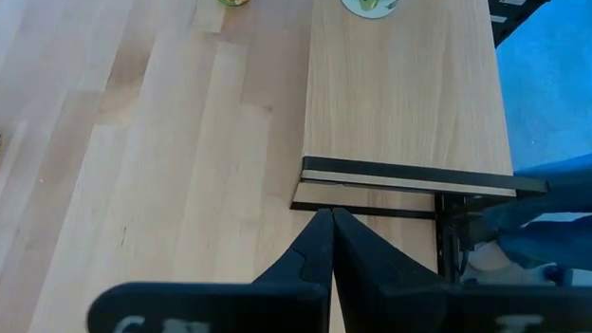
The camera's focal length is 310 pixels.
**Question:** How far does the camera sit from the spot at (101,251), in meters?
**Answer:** 0.367 meters.

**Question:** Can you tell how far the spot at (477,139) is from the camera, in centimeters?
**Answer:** 28.6 centimeters.

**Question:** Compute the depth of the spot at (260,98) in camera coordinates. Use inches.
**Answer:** 17.6 inches.

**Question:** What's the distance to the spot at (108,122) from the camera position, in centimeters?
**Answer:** 41.7 centimeters.

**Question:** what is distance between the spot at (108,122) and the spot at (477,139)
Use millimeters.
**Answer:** 446 millimeters.

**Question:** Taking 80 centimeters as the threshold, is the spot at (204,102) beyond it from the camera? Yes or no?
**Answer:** No.

